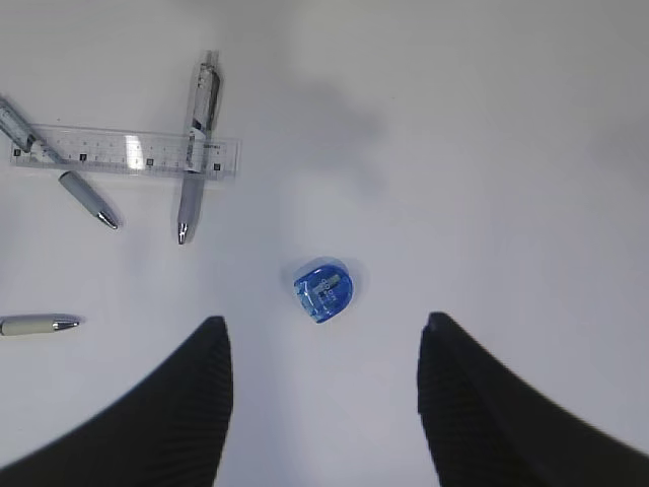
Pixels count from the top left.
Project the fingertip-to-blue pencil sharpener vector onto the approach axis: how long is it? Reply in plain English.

The gripper's remaining advance to be level with the blue pencil sharpener is 21.0 centimeters.

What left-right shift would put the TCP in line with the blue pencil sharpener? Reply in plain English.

The side-to-side move that centers the gripper on the blue pencil sharpener is 0.7 centimeters right.

